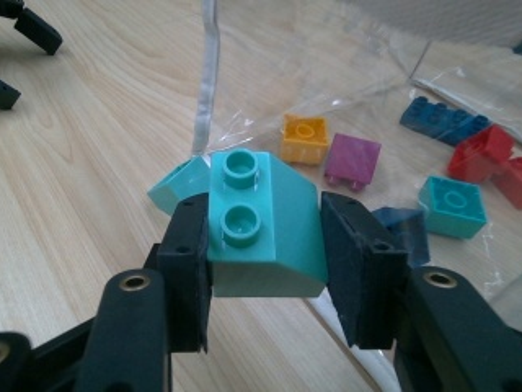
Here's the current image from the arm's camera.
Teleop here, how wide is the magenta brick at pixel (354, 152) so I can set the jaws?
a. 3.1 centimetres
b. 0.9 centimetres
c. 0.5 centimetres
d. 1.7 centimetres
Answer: a.
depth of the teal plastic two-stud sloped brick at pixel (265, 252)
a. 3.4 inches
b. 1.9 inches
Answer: a.
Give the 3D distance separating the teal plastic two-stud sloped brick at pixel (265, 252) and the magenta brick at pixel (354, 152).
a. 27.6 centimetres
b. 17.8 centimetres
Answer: b.
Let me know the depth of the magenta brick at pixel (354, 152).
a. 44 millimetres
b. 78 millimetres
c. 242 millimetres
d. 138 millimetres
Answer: c.
